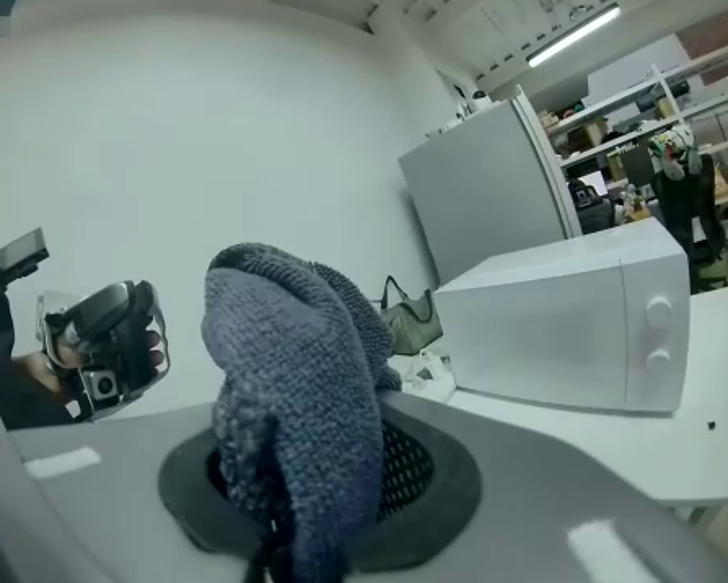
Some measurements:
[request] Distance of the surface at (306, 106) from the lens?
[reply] 34.2in.
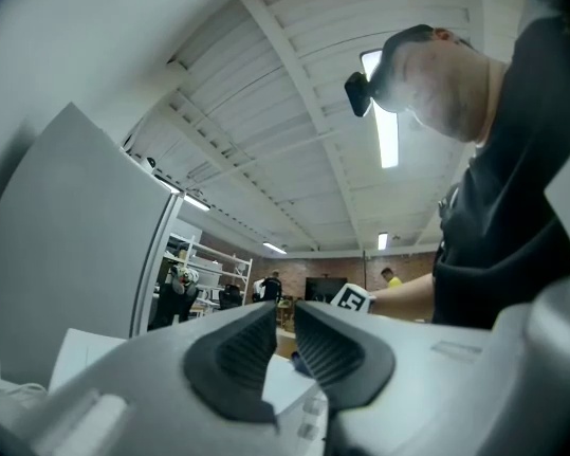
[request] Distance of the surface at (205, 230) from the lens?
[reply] 146.2in.
